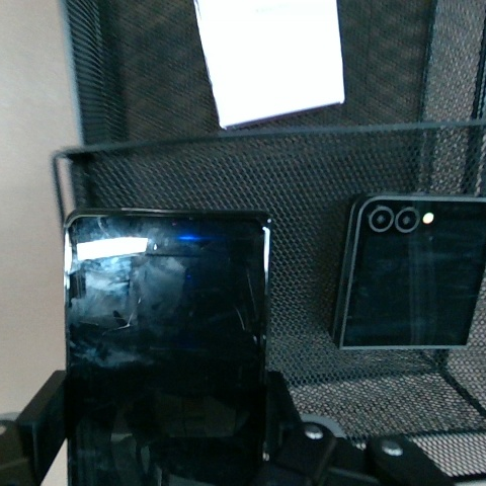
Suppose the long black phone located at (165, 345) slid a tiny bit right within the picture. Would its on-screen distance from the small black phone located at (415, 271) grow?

no

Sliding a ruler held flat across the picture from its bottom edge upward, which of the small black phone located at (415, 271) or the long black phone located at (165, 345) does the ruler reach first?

the long black phone

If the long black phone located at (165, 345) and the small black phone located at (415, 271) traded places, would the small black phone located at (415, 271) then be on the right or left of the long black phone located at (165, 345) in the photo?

left

